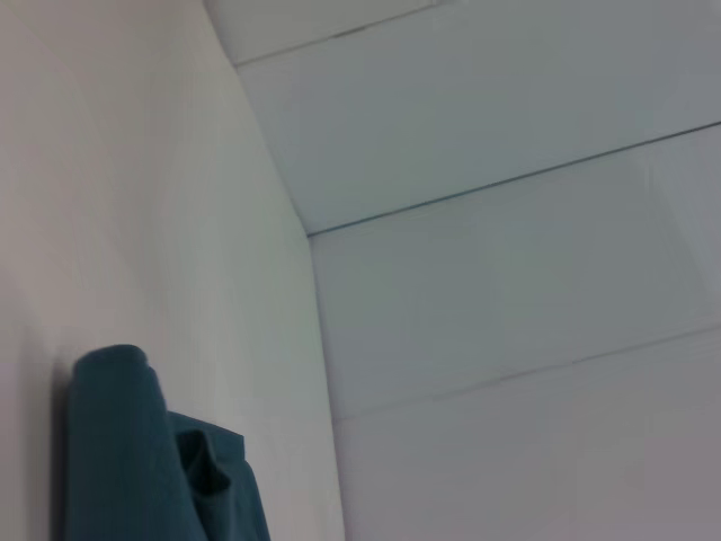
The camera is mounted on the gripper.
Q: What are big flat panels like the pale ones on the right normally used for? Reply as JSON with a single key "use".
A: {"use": "covering a surface such as a wall, floor or ceiling"}
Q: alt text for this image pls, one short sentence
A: A dark teal fabric-like item in the lower left against a plain pale surface, with large pale panels to the right.
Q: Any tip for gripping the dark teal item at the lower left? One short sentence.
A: It looks like soft fabric, so pinch a raised fold gently and lift slowly in case it snags or unfolds.
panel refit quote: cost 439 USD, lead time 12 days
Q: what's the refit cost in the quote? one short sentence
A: The panel refit is quoted at 439 USD.
Q: Quick one: depth of pixel (x=515, y=45)?
A: Around 101.2 cm
